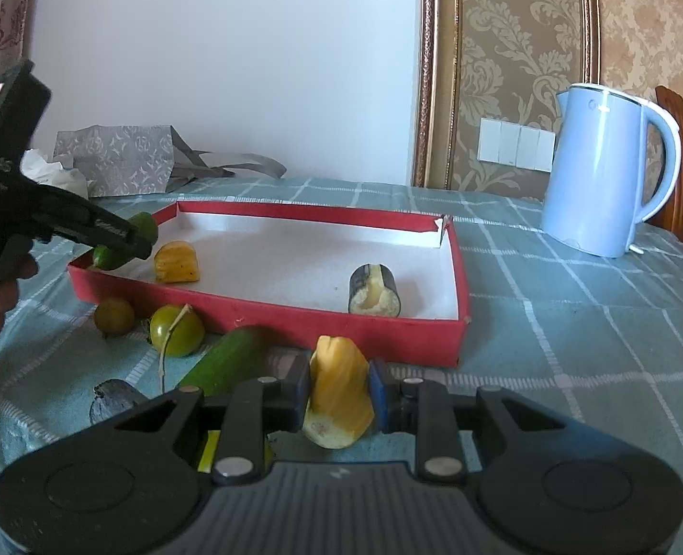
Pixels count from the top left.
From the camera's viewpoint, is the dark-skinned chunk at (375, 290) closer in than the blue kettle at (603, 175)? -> yes
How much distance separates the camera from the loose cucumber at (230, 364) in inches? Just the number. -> 7
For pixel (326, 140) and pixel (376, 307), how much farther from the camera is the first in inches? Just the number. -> 21
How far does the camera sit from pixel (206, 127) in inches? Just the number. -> 30
